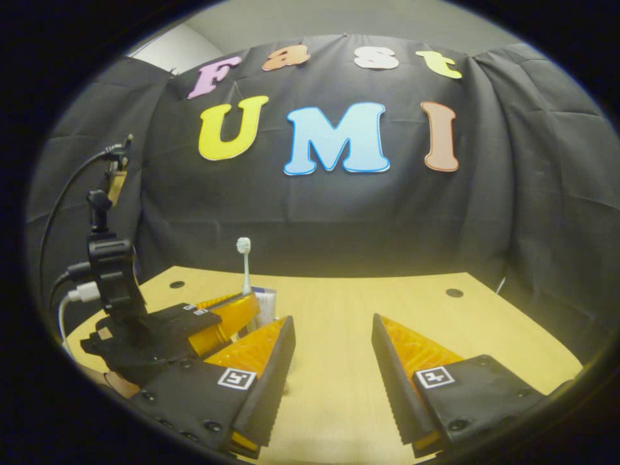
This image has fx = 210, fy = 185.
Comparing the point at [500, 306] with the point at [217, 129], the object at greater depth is the point at [217, 129].
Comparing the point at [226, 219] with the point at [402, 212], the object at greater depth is the point at [226, 219].
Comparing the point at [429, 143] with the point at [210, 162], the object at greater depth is the point at [210, 162].
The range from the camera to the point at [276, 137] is 0.65 m.
